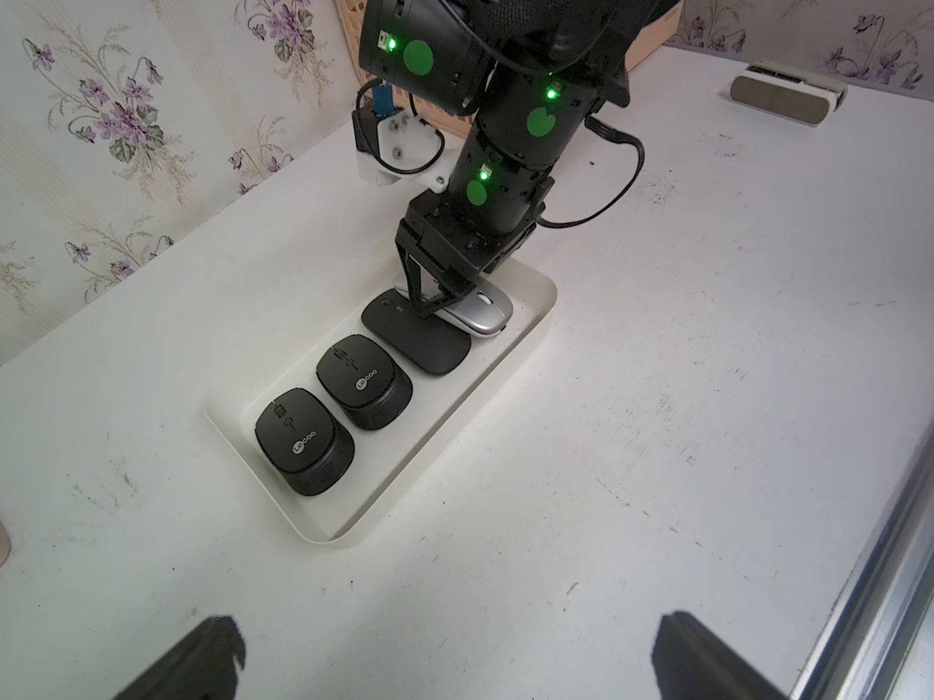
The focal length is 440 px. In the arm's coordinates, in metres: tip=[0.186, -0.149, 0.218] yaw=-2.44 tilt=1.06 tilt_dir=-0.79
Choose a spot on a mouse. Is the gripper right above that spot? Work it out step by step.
Mouse: pixel (306, 441)
Where the gripper would land: (502, 674)
Offset right in the image ≈ -0.138 m
Offset up in the image ≈ 0.143 m
Image right, in the arm's axes = (cos(yaw), sin(yaw)) = (cos(-2.44), sin(-2.44)) = (-0.764, -0.645)
Image up, in the arm's axes = (-sin(yaw), cos(yaw)) = (0.645, -0.764)
Move = offset right × image right + offset up × image up = -0.138 × (-0.764, -0.645) + 0.143 × (0.645, -0.764) = (0.198, -0.020) m
Goal = tip + move = (0.186, -0.149) + (0.198, -0.020) = (0.384, -0.169) m
Length of the move = √(0.198² + (-0.020)²) = 0.199 m
Lined up (within 0.02 m)? 0.199 ≥ 0.02, so no
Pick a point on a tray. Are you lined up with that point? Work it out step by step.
Tray: pixel (332, 519)
Where the gripper would land: (502, 674)
Offset right in the image ≈ -0.122 m
Offset up in the image ≈ 0.095 m
Image right, in the arm's axes = (cos(yaw), sin(yaw)) = (cos(-2.44), sin(-2.44)) = (-0.764, -0.645)
Image up, in the arm's axes = (-sin(yaw), cos(yaw)) = (0.645, -0.764)
Move = offset right × image right + offset up × image up = -0.122 × (-0.764, -0.645) + 0.095 × (0.645, -0.764) = (0.154, 0.006) m
Goal = tip + move = (0.186, -0.149) + (0.154, 0.006) = (0.340, -0.143) m
Length of the move = √(0.154² + 0.006²) = 0.154 m
Lined up (within 0.02 m)? 0.154 ≥ 0.02, so no
